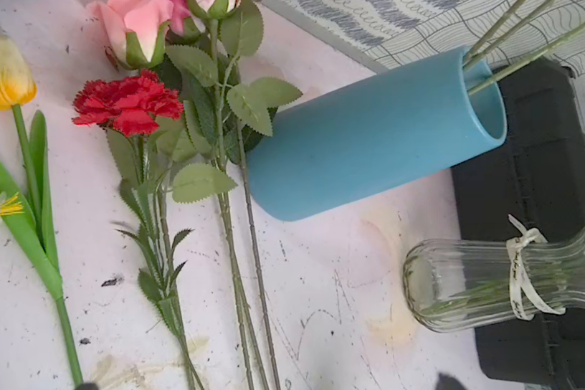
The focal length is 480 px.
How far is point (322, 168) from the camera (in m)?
0.394
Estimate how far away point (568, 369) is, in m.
0.580
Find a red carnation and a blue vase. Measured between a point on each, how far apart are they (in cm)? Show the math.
Red carnation: at (122, 103), depth ≈ 31.8 cm
Blue vase: at (403, 124), depth ≈ 34.4 cm
Gap across the image ≈ 19.3 cm
Depth gap = 34.4 − 31.8 = 2.6 cm
Total distance = √(gap across the image² + depth gap²) = √(19.3² + 2.6²) = 19.5 cm
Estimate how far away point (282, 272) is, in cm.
45.9
